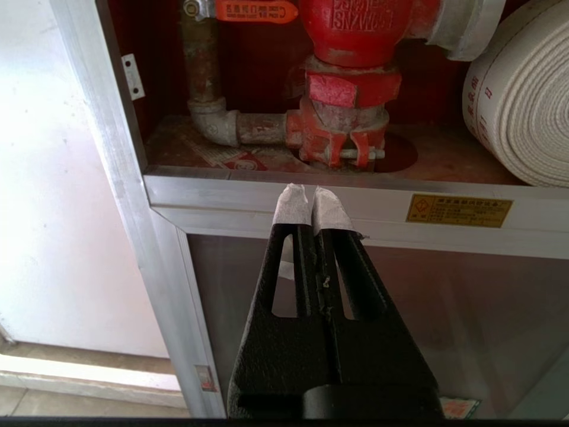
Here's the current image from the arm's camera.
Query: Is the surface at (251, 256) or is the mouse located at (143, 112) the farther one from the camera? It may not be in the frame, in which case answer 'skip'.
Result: skip
Query: does the camera sit more than 7 inches from the hydrant valve located at (352, 77)
Reply YES or NO. It may not be in the frame, in which case answer 'skip'.
Result: YES.
